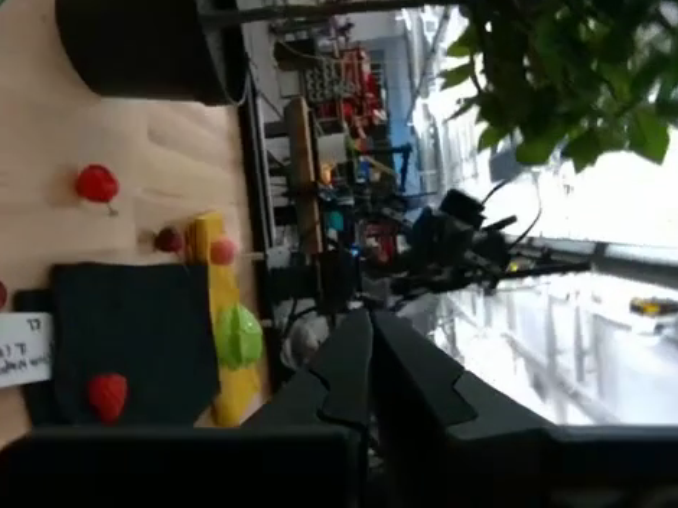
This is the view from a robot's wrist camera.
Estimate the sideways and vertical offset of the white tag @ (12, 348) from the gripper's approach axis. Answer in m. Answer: 0.171 meters to the left, then 0.068 meters down.
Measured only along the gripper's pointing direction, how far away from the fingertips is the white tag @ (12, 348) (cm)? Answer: Approximately 10.3 centimeters.
